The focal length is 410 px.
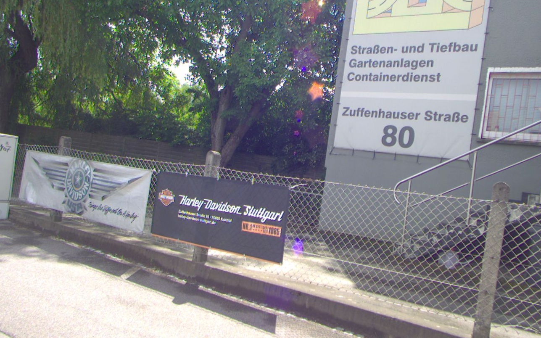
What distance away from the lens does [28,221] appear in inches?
269

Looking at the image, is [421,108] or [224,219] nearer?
[224,219]

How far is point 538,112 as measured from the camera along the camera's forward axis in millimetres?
7868

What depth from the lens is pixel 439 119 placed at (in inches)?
336

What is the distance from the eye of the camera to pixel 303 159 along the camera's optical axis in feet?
54.7

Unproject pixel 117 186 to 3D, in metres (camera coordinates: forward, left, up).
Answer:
(5.74, 2.06, -0.23)

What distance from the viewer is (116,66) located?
20836mm

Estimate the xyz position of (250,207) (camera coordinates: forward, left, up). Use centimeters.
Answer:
(458, 22, -41)

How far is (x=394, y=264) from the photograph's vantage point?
262 inches

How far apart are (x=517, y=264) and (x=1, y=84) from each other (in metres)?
21.4

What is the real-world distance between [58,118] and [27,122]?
8.45ft

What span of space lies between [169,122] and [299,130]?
18.6 ft

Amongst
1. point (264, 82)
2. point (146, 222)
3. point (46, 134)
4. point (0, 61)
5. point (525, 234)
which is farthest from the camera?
point (46, 134)

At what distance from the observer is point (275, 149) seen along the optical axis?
19.9 meters

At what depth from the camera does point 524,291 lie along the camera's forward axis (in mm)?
5683

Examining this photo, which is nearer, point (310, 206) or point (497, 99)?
point (497, 99)

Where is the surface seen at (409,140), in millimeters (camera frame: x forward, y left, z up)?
(8864, -3015, 596)

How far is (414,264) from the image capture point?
674 cm

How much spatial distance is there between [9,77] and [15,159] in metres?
14.1

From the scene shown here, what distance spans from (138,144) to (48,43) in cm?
526

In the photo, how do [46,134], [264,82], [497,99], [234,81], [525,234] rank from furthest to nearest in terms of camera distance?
[46,134]
[234,81]
[264,82]
[497,99]
[525,234]

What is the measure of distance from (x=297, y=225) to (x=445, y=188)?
17.3 feet

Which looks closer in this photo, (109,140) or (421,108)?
(421,108)
